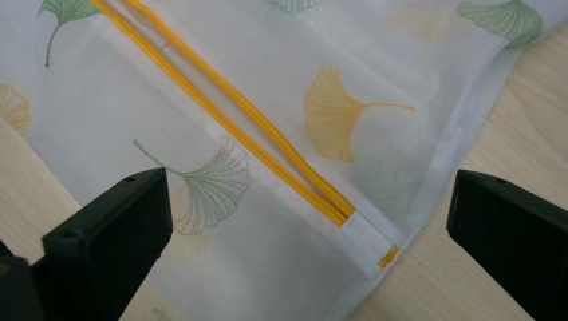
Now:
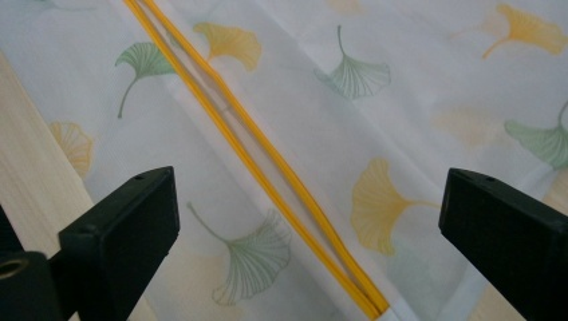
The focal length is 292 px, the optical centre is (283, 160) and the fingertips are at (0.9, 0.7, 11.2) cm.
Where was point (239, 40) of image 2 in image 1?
out of view
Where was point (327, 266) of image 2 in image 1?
[289, 183]
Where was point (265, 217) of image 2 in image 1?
[220, 145]
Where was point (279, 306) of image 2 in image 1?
[245, 228]
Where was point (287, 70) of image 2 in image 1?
out of view
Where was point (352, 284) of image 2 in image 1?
[317, 196]
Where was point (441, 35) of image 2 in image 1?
out of view
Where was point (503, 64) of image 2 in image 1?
out of view
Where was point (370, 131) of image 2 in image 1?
[318, 42]
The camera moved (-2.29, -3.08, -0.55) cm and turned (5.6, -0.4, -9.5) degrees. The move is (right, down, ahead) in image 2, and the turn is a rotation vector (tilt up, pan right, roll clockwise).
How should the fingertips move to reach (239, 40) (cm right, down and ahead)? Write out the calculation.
Same point in image 1: out of view, so can't triangulate
Depth by eye: about 20.3 cm
Right of the camera = (x - centre x) * depth / focal length = (239 - 283) * 20.3 / 292 = -3.1 cm
Down from the camera = (y - centre y) * depth / focal length = (40 - 160) * 20.3 / 292 = -8.3 cm
From the fingertips = (right, down, depth) - fingertips = (-3.1, -8.3, 20.3) - (0.9, 0.7, 11.2) = (-4.0, -9.0, 9.1) cm
Between the fingers? no
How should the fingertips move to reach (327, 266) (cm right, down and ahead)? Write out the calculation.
Same point in image 1: (289, 183)
Lens distortion: small
Without the rotation = (289, 183) rotated by (-5.6, 0.4, 9.5) degrees = (285, 213)
Parallax in y = 213 - 266 = -53 px
Pixels from centre = 213 - 160 = 53 px
Depth = (focal length * move down - pixels from centre * move ahead) / parallax = (292 * (-3.08) - 53 * (-0.55)) / (-53) = (-899.36 - (-29.15)) / (-53) = -870.21 / (-53) = 16.4 cm
Right of the camera = (x - centre x) * depth / focal length = (327 - 283) * 16.4 / 292 = 2.5 cm
Down from the camera = (y - centre y) * depth / focal length = (266 - 160) * 16.4 / 292 = 6.0 cm
From the fingertips = (right, down, depth) - fingertips = (2.5, 6.0, 16.4) - (0.9, 0.7, 11.2) = (1.6, 5.3, 5.2) cm
Between the fingers? no
